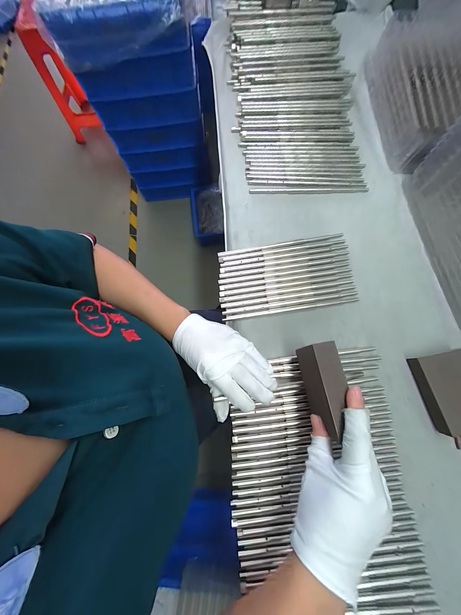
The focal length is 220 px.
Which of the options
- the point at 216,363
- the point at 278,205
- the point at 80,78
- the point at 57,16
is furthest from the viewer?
the point at 80,78

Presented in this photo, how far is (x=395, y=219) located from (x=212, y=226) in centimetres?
85.6

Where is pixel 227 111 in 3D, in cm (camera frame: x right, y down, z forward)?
(-0.7, -41.6, 46.2)

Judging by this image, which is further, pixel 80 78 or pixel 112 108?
pixel 112 108

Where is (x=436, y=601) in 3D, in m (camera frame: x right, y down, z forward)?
(0.228, 0.326, 0.242)

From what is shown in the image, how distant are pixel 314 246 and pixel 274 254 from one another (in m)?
0.067

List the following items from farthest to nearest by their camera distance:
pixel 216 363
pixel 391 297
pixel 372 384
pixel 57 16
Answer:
pixel 57 16, pixel 391 297, pixel 372 384, pixel 216 363

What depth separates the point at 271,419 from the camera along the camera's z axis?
29.3 centimetres

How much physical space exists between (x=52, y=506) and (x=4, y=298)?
0.142 metres

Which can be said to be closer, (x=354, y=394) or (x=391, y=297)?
(x=354, y=394)

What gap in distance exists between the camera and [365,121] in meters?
0.431

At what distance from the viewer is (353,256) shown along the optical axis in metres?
0.358

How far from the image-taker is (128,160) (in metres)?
1.072

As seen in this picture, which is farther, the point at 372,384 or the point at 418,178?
the point at 418,178

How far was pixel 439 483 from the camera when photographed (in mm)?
274

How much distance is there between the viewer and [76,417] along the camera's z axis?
0.489ft

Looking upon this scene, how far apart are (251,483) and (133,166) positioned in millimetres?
1350

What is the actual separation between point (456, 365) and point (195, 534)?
31.07 inches

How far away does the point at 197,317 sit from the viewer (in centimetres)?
30.7

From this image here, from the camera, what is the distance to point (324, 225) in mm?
371

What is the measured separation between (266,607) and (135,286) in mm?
353

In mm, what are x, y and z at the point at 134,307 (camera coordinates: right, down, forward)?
(-135, 0, 307)

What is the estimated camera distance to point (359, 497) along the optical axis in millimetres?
179
